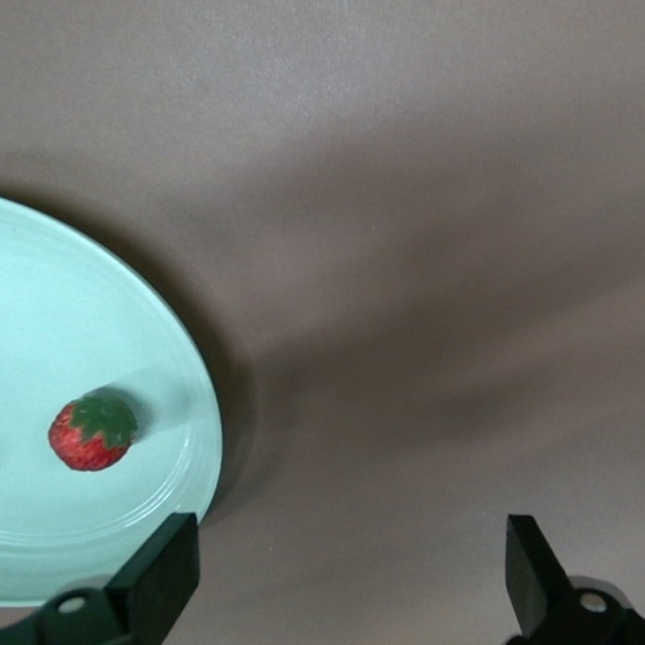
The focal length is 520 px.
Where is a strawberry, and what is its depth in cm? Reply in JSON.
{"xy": [90, 432], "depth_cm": 21.6}
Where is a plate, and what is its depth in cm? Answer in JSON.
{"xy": [35, 337], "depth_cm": 22.4}
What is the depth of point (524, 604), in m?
0.129
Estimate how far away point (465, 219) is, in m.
0.222
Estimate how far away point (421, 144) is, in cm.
20.9
